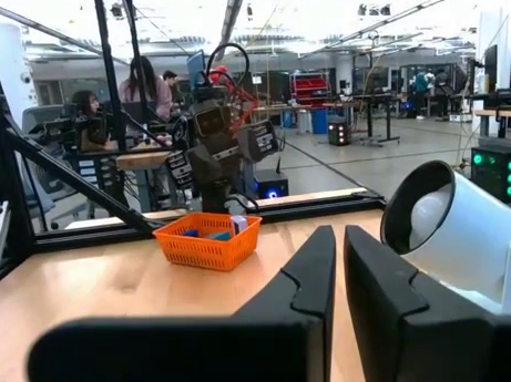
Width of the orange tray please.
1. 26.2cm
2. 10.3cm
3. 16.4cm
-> 3
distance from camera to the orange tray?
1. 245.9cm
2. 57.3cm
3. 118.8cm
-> 2
